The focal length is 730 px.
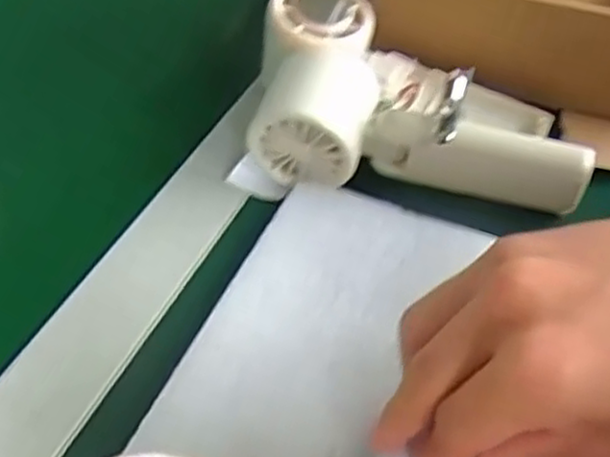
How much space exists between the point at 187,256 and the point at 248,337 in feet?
0.26

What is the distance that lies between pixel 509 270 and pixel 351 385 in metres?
0.12

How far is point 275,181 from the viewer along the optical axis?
37.7 centimetres

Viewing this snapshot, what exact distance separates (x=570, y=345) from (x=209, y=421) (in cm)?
15.2

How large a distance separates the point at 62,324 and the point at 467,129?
19.7cm

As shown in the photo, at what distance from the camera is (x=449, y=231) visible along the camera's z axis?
0.35 metres

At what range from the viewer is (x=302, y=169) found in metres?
0.37

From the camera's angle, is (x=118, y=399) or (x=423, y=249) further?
(x=423, y=249)

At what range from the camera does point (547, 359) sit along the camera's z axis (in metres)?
0.19

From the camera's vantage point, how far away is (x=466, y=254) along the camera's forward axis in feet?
1.11

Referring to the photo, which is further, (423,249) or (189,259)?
(189,259)

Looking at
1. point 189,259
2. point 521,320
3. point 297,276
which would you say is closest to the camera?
point 521,320

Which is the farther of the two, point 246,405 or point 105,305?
point 105,305

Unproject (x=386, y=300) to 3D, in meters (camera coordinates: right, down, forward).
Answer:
(0.037, 0.031, 0.329)

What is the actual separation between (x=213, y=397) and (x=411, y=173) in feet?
0.47

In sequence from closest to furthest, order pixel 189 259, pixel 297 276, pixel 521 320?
pixel 521 320, pixel 297 276, pixel 189 259

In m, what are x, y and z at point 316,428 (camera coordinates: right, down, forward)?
(0.006, 0.075, 0.294)

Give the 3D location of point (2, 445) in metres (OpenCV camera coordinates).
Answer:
(-0.110, 0.079, 0.305)

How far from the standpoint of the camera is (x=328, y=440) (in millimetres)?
290

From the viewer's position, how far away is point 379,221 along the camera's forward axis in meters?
0.35

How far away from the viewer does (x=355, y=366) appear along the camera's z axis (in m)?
0.31

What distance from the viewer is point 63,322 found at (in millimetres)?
334

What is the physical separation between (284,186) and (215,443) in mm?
134
